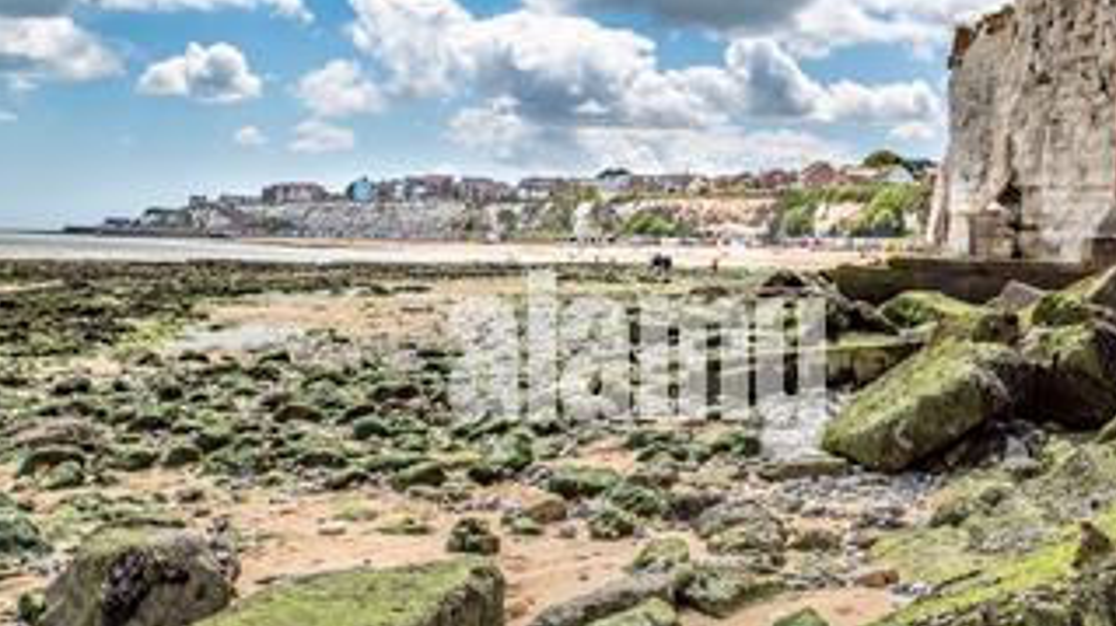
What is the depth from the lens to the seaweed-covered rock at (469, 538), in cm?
835.5
